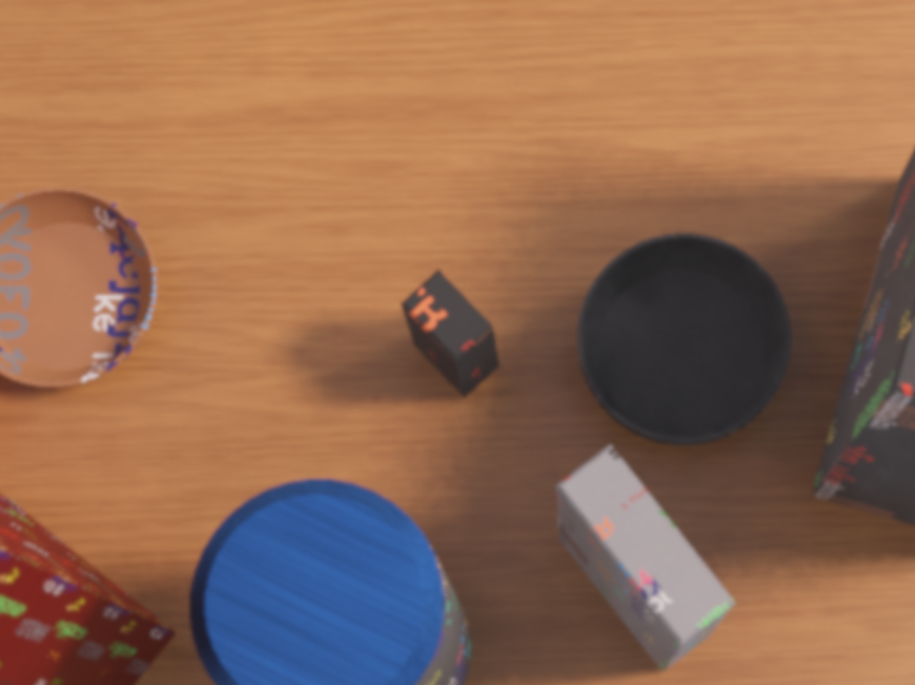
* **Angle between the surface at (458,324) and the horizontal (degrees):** 0
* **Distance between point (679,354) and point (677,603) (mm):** 120
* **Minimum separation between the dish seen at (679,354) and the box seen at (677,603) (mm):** 18
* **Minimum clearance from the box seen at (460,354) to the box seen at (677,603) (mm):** 46
